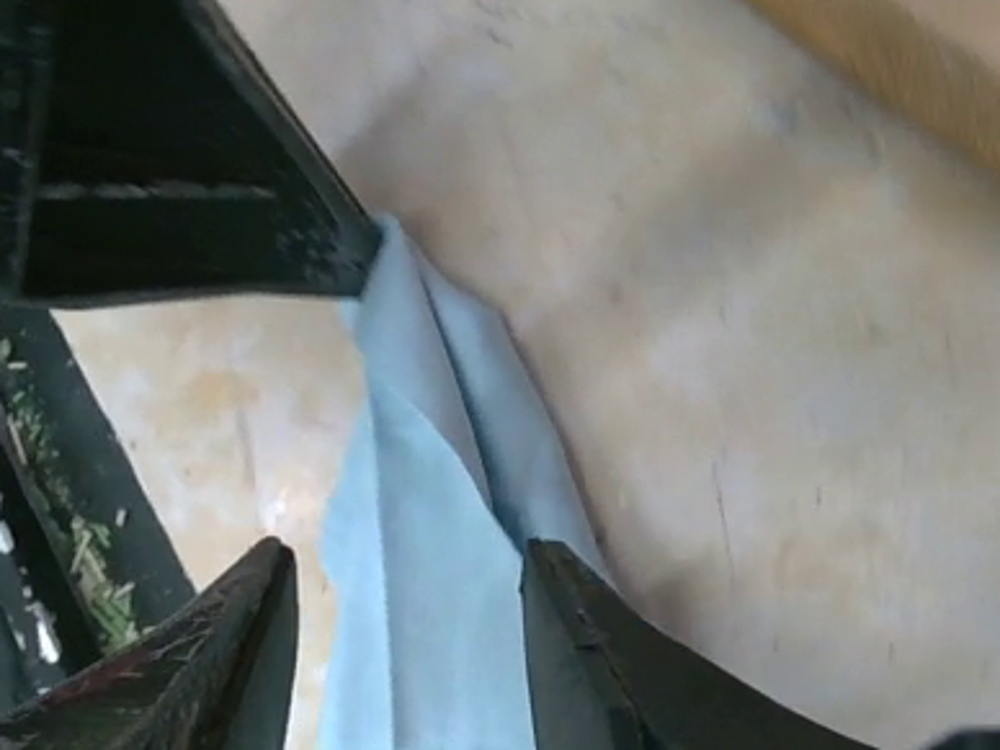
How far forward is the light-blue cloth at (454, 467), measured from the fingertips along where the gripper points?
About 4.8 cm.
